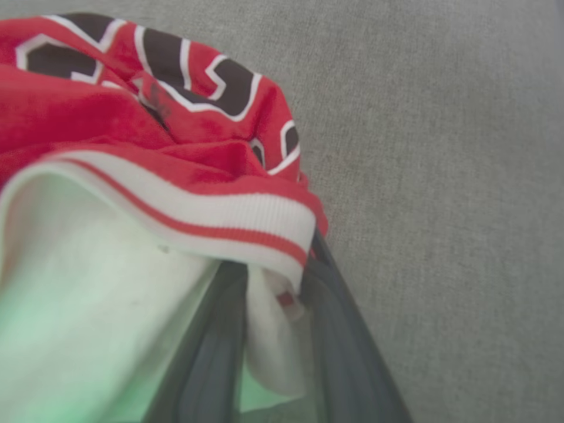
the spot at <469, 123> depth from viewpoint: 5.1 in
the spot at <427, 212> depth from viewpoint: 4.5 in
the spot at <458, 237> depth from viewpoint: 4.4 in
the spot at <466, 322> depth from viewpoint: 4.0 in
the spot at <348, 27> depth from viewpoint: 5.6 in
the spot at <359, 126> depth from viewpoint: 4.9 in
